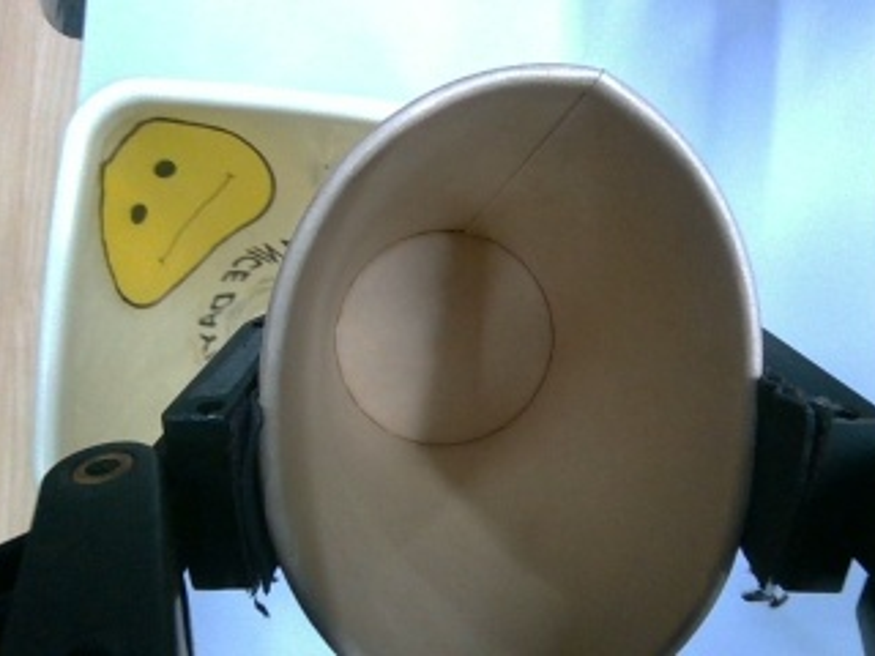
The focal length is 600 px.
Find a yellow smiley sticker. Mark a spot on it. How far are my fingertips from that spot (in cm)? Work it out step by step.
Where the fingertips would meet: at (491, 367), depth ≈ 11.4 cm
Yellow smiley sticker: at (187, 181), depth ≈ 23.7 cm
Forward = object depth - fingertip depth = 23.7 - 11.4 = 12.3 cm
Right of the fingertips ≈ -11.1 cm
Down from the fingertips ≈ -6.6 cm
Straight-line distance = sqrt(forward^2 + right^2 + down^2) = sqrt(12.3^2 + (-11.1)^2 + (-6.6)^2) = 17.8 cm
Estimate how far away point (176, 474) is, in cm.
6.9
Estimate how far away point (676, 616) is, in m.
0.07
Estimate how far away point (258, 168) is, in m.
0.23
